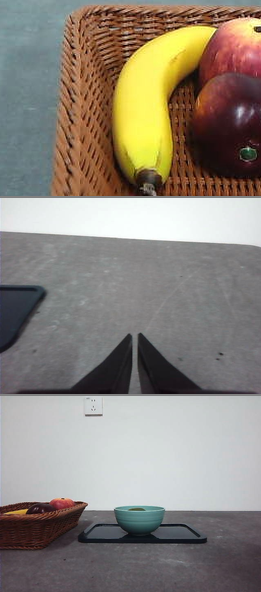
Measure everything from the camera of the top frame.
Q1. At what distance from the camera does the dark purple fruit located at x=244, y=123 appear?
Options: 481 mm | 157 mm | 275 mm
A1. 275 mm

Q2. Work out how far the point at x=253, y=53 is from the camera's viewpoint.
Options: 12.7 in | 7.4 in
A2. 12.7 in

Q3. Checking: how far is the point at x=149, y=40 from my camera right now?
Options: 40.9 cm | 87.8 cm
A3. 40.9 cm

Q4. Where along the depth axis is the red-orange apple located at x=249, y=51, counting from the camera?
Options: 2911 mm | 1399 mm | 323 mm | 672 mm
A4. 323 mm

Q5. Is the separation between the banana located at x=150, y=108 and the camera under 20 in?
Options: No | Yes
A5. Yes

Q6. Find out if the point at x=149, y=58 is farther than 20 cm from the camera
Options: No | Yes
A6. Yes

